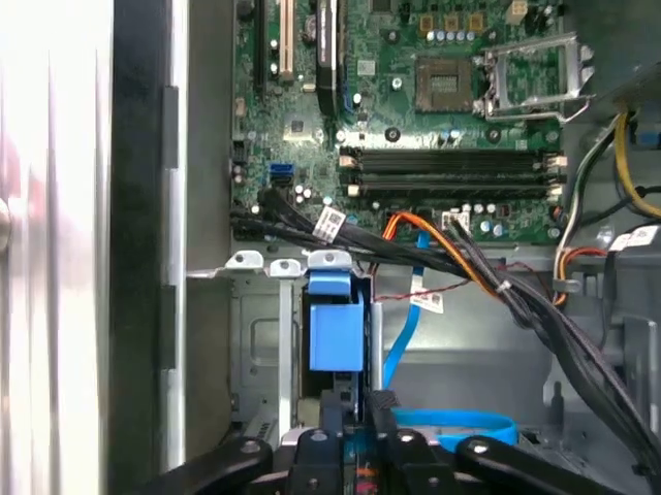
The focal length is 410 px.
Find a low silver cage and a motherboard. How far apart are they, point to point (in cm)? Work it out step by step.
Low silver cage: pixel (259, 341), depth ≈ 31.8 cm
Motherboard: pixel (444, 103), depth ≈ 30.2 cm
Offset in the image plane ≈ 22.7 cm
Depth offset = 31.8 - 30.2 = 1.6 cm
Distance = √(offset in the image plane² + depth offset²) = √(22.7² + 1.6²) = 22.8 cm
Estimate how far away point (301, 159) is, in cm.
30.5
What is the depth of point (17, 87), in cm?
33.2
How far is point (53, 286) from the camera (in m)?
0.329
